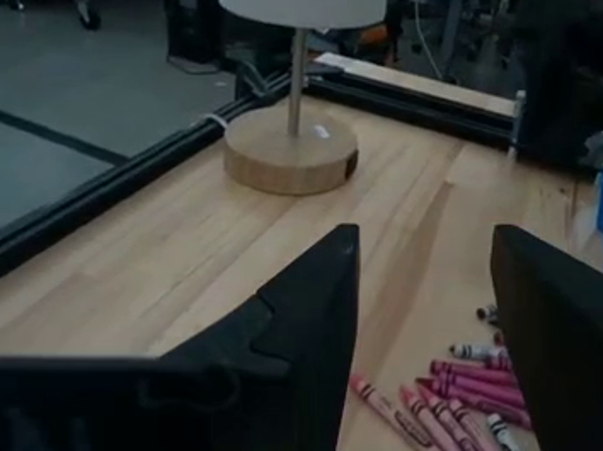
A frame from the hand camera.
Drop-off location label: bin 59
<question>If the end effector travels 27 centimetres straight along where it's pointed, does it stop short of the crayons at (455, 407)? Answer yes or no.</question>
<answer>no</answer>
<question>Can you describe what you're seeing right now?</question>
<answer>I see a wooden tabletop with a lamp on a round wooden base and a pile of crayons, mostly pink and purple, near the dark fingers of my gripper.</answer>
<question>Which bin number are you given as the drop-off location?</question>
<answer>The drop-off location is bin 59.</answer>
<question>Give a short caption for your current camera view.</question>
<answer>Crayons and a lamp on a wooden table</answer>
